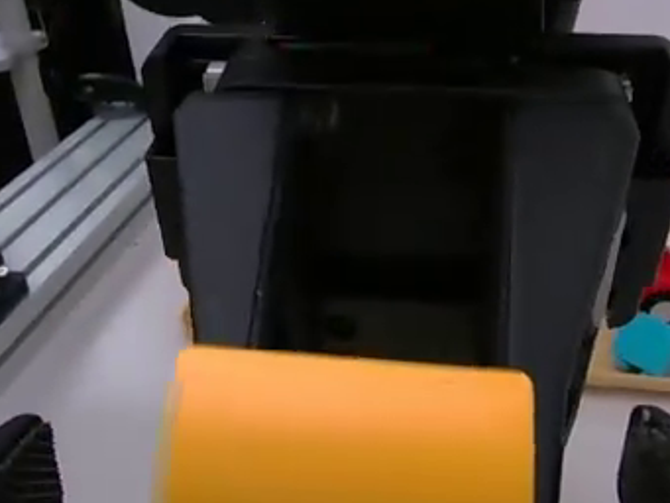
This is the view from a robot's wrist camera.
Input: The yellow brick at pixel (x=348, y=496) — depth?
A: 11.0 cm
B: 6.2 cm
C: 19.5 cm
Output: B
